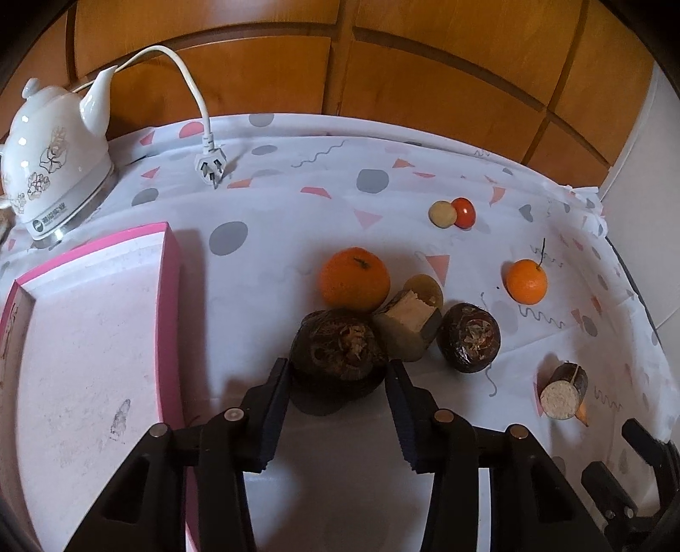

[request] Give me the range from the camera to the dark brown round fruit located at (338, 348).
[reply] It's roughly 11.1 centimetres from the lens.
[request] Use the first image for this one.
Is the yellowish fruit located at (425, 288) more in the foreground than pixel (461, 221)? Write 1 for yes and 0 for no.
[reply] 1
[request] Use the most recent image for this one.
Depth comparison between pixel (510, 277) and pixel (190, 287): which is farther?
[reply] pixel (510, 277)
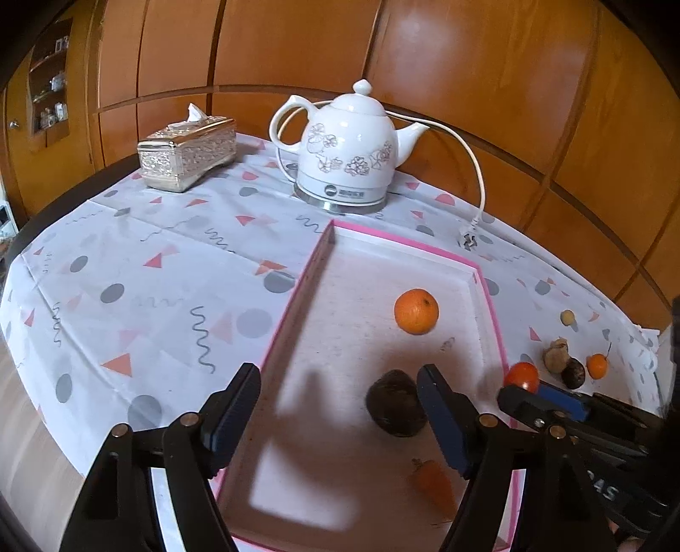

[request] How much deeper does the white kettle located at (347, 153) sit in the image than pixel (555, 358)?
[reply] About 8.1 centimetres.
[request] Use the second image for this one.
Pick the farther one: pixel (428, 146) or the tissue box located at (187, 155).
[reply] Farther: pixel (428, 146)
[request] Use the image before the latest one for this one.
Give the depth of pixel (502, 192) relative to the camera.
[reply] Pixel (502, 192) sits about 25.6 centimetres away.
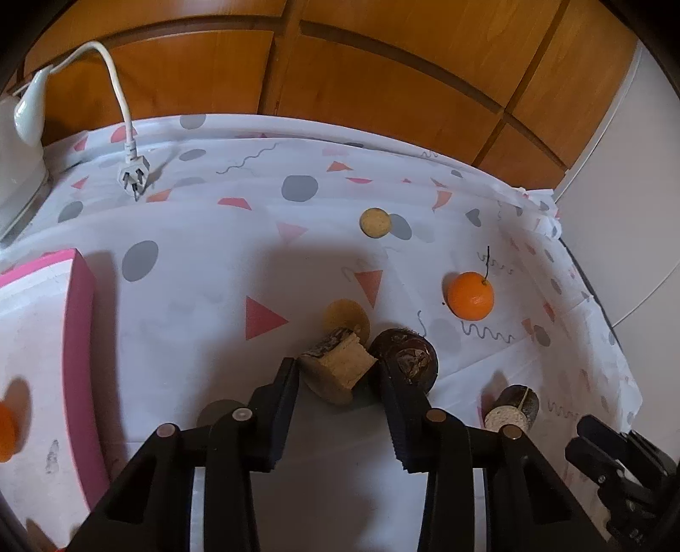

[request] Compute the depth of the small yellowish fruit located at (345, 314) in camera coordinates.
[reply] Estimated at 14.0 centimetres.
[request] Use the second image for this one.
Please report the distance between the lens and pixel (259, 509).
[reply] It's about 11.3 centimetres away.
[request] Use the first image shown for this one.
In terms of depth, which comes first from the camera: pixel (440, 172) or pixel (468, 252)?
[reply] Closer: pixel (468, 252)
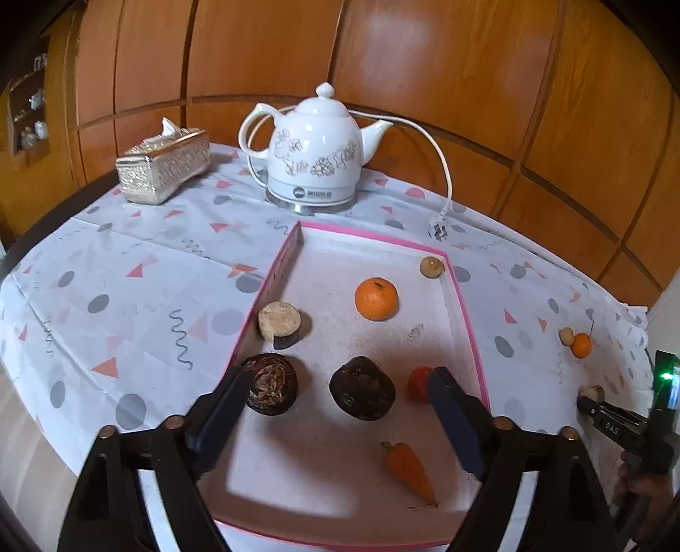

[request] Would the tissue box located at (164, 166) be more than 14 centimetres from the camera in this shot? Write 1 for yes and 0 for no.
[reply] 1
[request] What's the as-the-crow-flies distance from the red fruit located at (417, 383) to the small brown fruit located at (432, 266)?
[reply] They're about 15.8 centimetres apart.
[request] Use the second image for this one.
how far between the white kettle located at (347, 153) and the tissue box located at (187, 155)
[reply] It's about 25.8 centimetres.
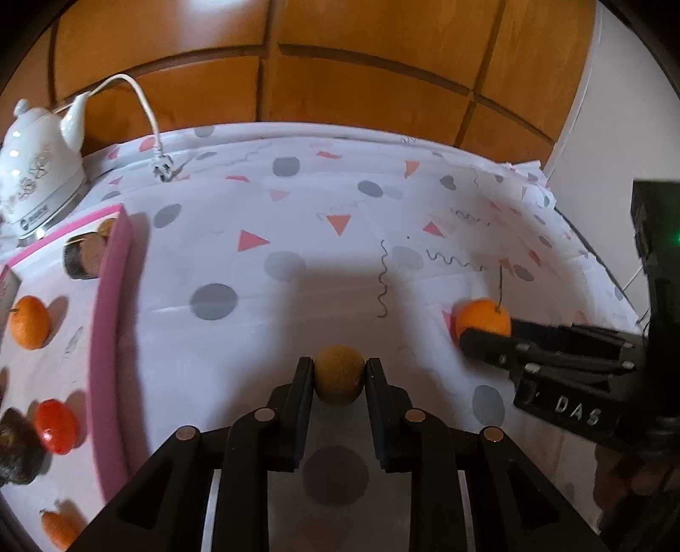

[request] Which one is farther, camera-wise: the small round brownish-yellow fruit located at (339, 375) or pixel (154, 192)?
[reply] Pixel (154, 192).
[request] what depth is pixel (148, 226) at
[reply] The depth is 18.5 centimetres.
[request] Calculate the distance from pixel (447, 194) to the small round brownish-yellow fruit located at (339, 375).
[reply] That's roughly 32.2 centimetres.
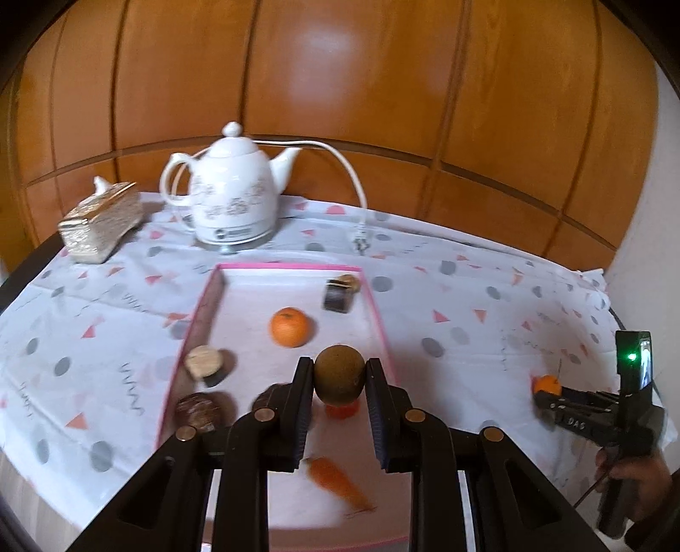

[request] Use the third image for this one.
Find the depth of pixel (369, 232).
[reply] Looks like 21.6 centimetres.
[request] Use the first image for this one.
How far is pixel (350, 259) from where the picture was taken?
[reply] About 13.6 centimetres.
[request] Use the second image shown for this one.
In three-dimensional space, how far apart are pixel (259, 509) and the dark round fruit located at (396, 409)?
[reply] Around 10.8 centimetres, point to point.
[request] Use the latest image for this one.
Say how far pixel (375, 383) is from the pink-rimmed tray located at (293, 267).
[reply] My estimate is 25.3 centimetres.
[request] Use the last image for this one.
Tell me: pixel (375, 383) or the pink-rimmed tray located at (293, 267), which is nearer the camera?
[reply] Pixel (375, 383) is in front.
